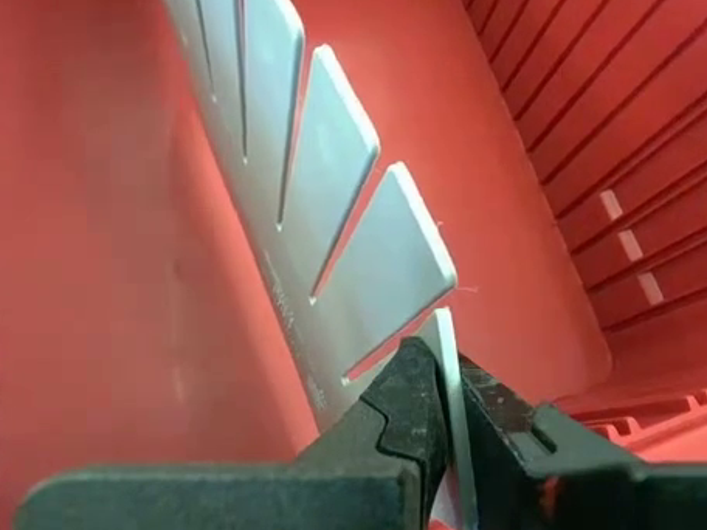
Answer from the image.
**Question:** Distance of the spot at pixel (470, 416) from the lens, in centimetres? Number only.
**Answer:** 7.8

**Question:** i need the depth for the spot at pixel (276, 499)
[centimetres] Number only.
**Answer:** 3.6

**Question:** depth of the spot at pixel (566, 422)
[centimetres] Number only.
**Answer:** 6.6

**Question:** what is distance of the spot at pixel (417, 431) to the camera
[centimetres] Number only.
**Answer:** 6.5

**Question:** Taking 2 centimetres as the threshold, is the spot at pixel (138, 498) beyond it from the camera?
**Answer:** yes

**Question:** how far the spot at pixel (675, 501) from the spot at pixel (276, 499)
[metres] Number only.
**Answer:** 0.028

